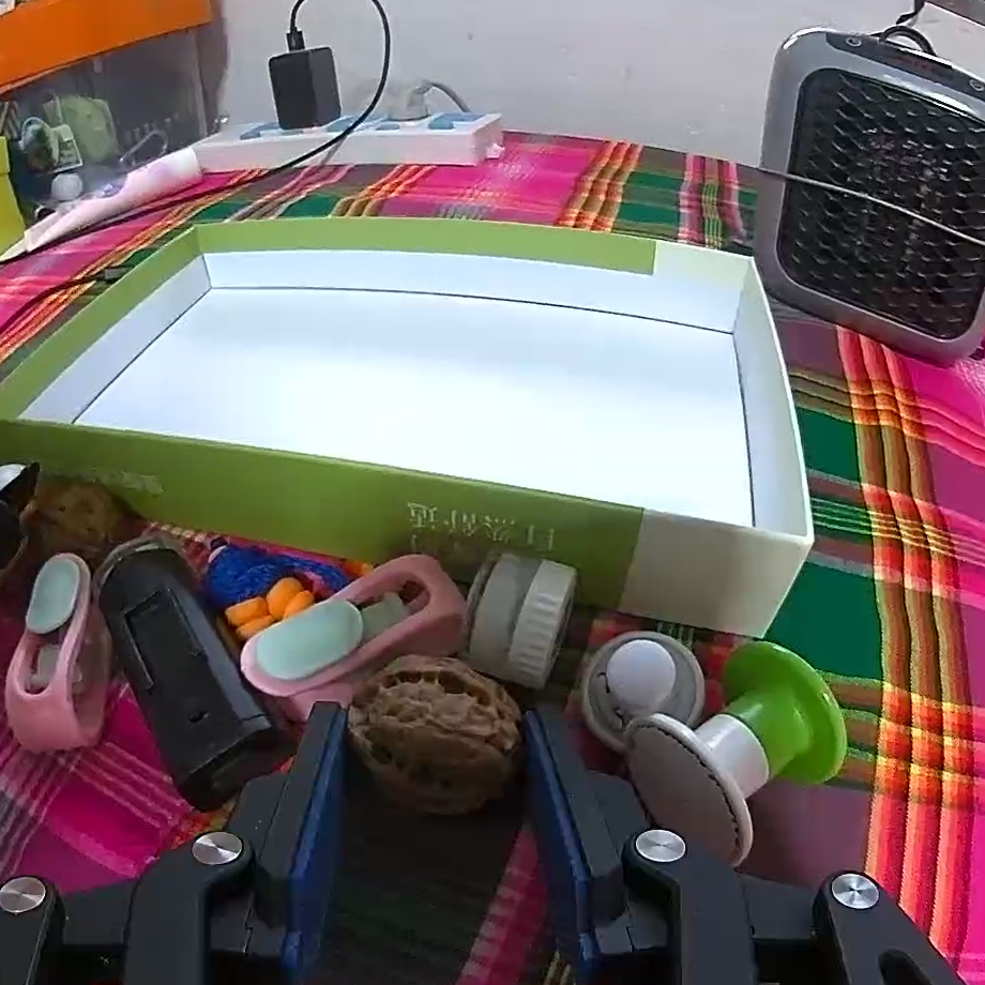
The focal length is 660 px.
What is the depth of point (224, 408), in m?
0.22
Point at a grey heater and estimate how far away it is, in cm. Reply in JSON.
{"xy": [900, 193], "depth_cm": 17.7}
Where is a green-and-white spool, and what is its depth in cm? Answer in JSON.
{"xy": [745, 733], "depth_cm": 10.6}
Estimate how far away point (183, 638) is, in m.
0.13
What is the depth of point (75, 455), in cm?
17.0
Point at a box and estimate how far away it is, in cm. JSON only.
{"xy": [328, 493], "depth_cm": 14.9}
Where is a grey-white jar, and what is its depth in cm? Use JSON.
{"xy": [520, 626], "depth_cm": 12.5}
